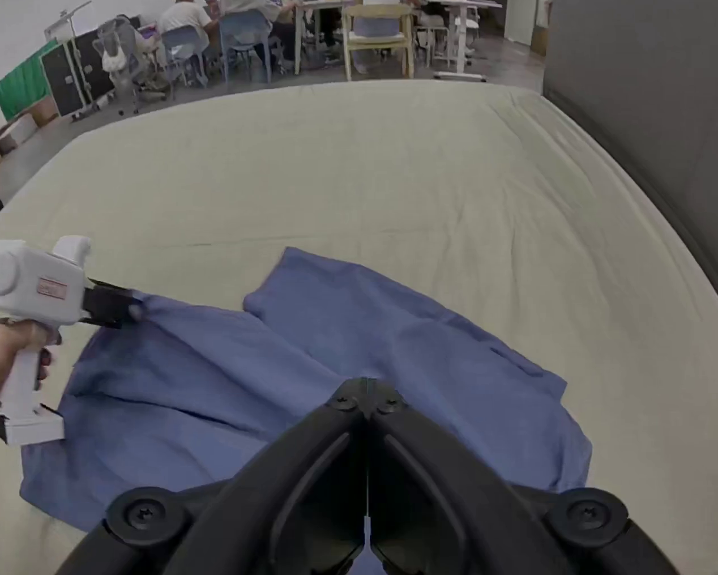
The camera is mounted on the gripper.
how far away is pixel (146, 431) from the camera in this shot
27.4 centimeters.
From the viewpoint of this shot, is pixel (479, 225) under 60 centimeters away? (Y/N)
Y.
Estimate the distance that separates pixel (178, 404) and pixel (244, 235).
26.1 centimeters.
